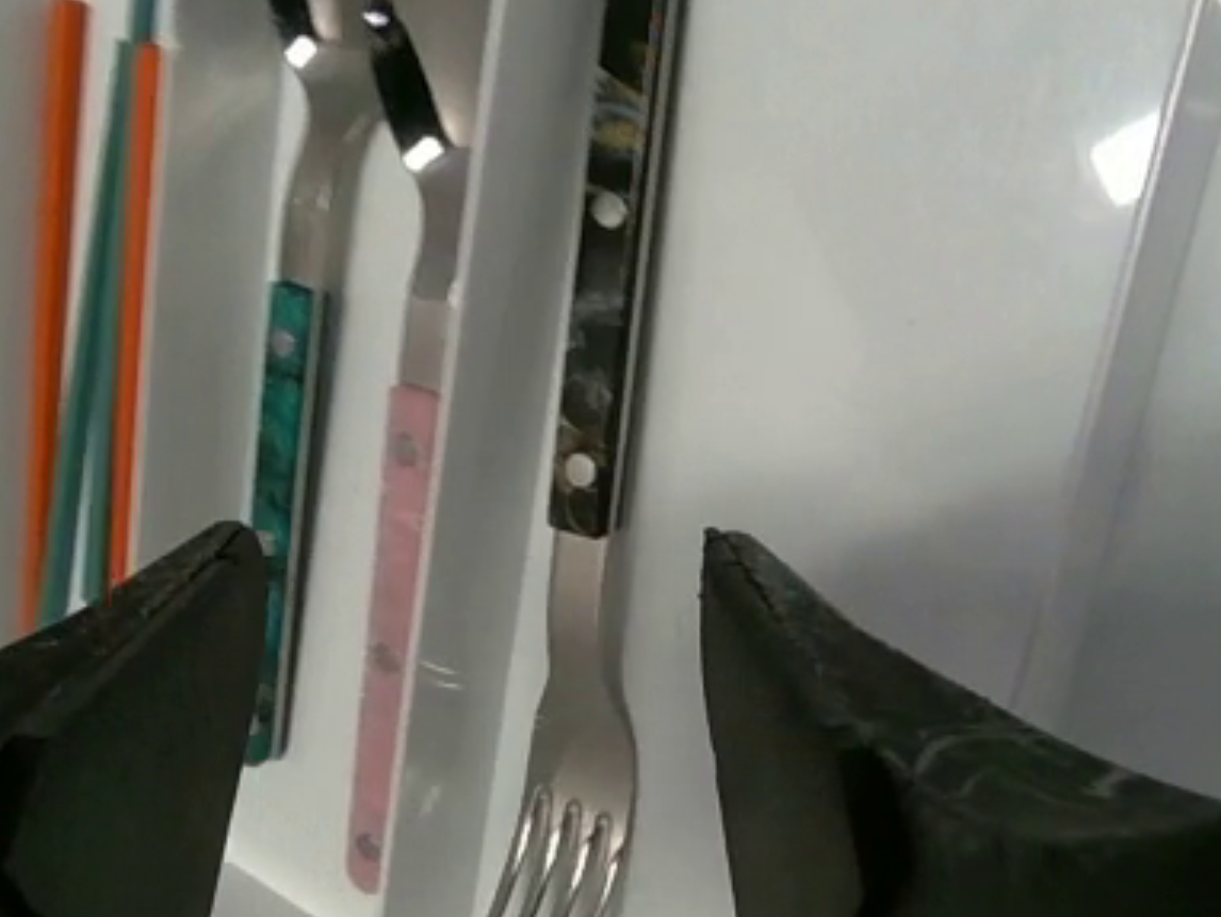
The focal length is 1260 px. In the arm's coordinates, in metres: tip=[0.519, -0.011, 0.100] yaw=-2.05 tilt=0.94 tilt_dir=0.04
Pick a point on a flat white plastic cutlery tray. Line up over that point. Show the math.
Flat white plastic cutlery tray: pixel (1209, 116)
Where the gripper would land: (762, 472)
Error right in the picture: about 0.066 m
Error up in the picture: about 0.055 m
Picture right, in the arm's axes = (cos(yaw), sin(yaw)) = (cos(-2.05), sin(-2.05)) = (-0.461, -0.887)
Picture up, in the arm's axes = (-sin(yaw), cos(yaw)) = (0.887, -0.461)
Move = error right * picture right + error up * picture up = 0.066 * (-0.461, -0.887) + 0.055 * (0.887, -0.461) = (0.018, -0.084) m
Target = tip + move = (0.519, -0.011) + (0.018, -0.084) = (0.537, -0.095) m
Length of the move = sqrt(0.018^2 + (-0.084)^2) = 0.086 m
Lined up to begin with (within 0.02 m)? 0.086 >= 0.02, so no
